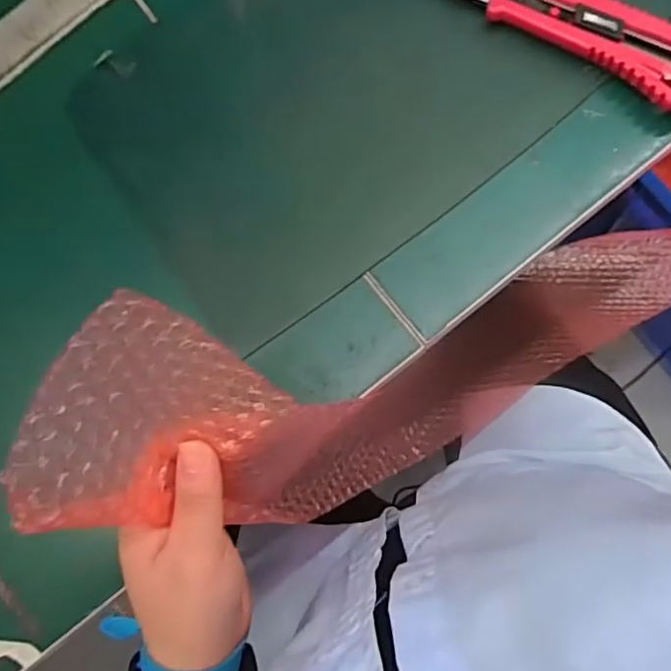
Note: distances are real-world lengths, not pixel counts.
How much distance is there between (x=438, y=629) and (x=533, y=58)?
31.4 cm

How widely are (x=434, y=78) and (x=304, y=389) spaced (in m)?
0.203

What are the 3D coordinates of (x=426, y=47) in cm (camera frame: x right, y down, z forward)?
(5.5, -17.2, 37.9)

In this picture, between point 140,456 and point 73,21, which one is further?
point 73,21

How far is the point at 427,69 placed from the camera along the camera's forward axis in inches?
14.96

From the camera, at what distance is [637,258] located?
0.665 m

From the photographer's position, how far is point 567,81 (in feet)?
1.184

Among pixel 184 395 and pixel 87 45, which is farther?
pixel 87 45

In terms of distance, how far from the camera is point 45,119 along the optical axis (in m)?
0.403

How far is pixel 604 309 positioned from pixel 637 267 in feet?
0.228

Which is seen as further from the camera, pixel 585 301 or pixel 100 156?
pixel 585 301

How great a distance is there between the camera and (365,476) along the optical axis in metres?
0.441

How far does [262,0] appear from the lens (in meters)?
0.400

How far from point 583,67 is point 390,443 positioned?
28.6cm

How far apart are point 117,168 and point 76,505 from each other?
0.777 ft

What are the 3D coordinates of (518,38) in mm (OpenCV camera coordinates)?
(107, -172, 365)

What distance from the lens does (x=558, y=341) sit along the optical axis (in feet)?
1.949

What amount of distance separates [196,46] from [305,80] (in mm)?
72

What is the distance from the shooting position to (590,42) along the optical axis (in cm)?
34.4

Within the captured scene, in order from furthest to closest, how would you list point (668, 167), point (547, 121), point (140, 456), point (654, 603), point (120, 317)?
1. point (668, 167)
2. point (547, 121)
3. point (140, 456)
4. point (120, 317)
5. point (654, 603)

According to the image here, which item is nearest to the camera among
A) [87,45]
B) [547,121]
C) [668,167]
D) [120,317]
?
[120,317]

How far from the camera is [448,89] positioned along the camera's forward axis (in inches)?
14.88

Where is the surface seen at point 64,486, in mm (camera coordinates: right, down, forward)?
(-103, 58, 242)
